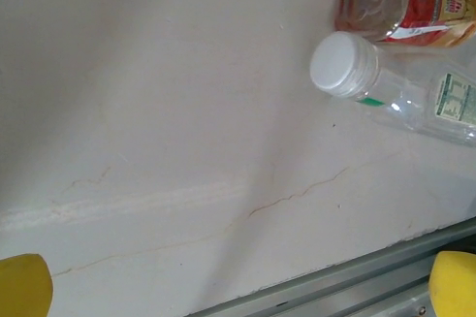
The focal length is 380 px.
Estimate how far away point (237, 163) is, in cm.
25.2
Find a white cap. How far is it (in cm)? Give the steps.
Pixel: (343, 64)
Endpoints: (329, 92), (357, 36)
Apparent span = sqrt((357 - 329)^2 + (92 - 36)^2) = 63 px
True span ≈ 3.8 cm
Depth = focal length * true span / apparent span = 380 * 3.8 / 63 = 22.9 cm
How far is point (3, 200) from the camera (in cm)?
18.7
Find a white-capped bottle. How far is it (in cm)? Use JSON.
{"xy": [428, 95], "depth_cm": 25.7}
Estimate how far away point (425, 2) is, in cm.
23.1
